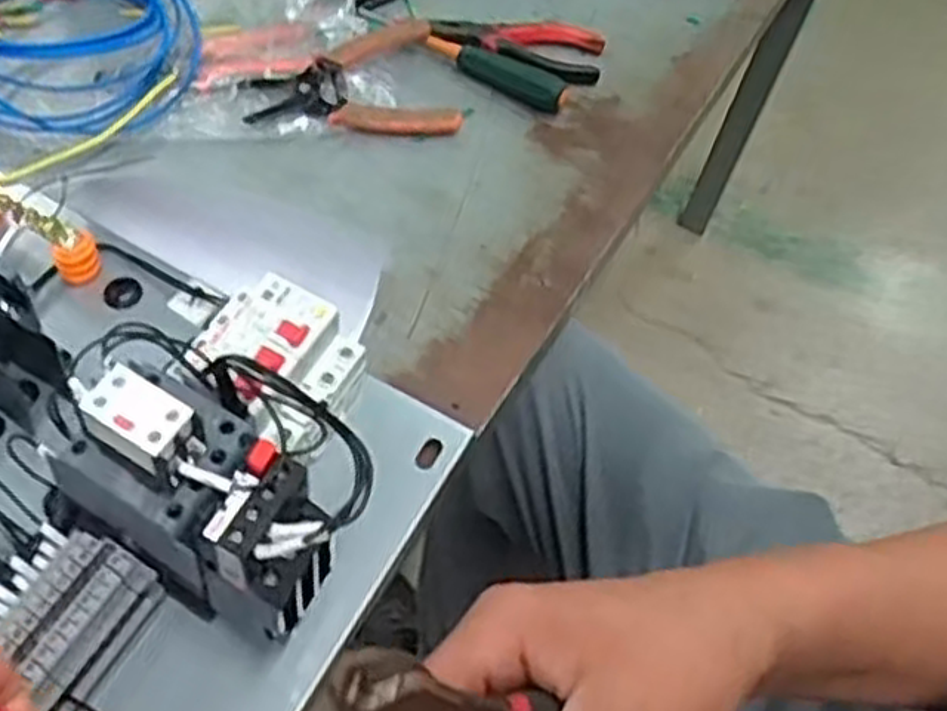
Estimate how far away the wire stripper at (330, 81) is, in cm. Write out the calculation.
Edges: (244, 119), (465, 119)
Actual size ~ 15.9 cm
Size in the image = 465 - 244 = 221 px
Focal length ~ 970 px
Depth = focal length * actual size / size in the image = 970 * 15.9 / 221 = 69.8 cm
